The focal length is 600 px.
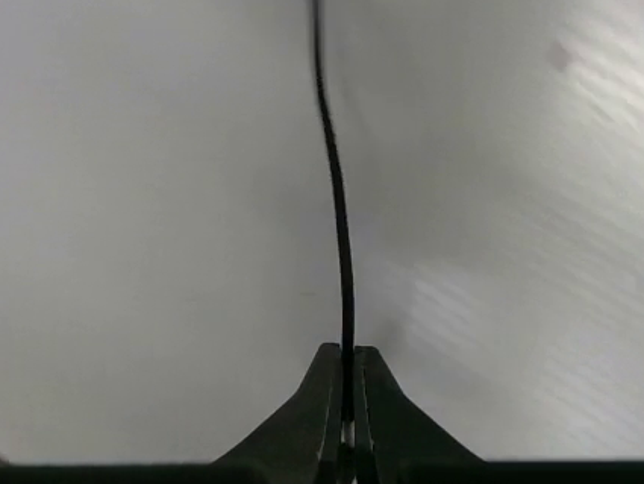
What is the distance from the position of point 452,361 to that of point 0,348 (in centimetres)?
18.9

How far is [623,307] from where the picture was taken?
0.587 feet

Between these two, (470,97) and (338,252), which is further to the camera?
(338,252)

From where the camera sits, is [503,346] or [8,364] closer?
[503,346]

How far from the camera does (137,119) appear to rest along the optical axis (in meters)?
0.21

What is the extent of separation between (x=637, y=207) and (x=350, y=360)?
103mm

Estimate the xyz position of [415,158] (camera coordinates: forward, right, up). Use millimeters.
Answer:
(185, 29, 26)

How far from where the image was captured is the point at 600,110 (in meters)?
0.17

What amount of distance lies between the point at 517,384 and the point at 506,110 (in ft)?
0.30

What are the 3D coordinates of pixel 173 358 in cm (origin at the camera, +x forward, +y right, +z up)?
(23.3, -5.7, -4.5)

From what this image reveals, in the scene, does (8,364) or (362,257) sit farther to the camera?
(8,364)

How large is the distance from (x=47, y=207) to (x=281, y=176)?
9.4 centimetres

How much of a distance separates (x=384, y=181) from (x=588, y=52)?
69 millimetres

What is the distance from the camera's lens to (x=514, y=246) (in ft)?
0.60

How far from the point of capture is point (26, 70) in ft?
0.71

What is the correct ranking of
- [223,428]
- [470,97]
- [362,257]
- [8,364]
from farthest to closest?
[8,364] → [223,428] → [362,257] → [470,97]

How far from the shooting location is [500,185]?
0.18 m

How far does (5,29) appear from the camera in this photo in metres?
0.21

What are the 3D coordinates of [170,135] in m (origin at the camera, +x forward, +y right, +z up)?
(0.207, -0.051, 0.036)

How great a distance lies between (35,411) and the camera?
0.860ft

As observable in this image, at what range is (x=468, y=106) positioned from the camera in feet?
0.58

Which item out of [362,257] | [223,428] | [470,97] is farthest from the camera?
[223,428]
